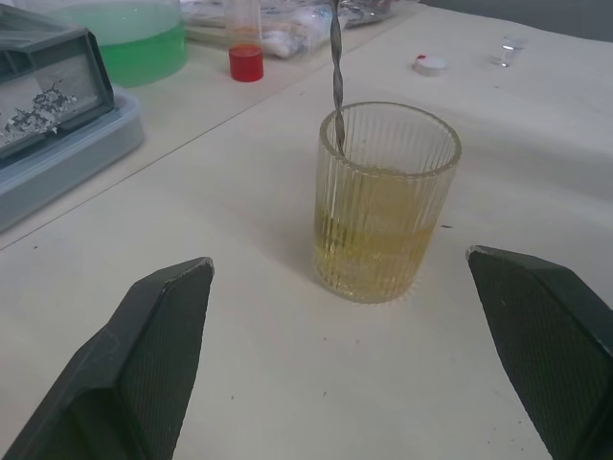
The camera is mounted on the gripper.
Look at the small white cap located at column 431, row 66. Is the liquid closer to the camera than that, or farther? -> Closer
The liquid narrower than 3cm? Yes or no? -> No
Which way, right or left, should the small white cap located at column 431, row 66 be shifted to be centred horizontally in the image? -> Left
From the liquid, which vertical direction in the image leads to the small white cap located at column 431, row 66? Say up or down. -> Up
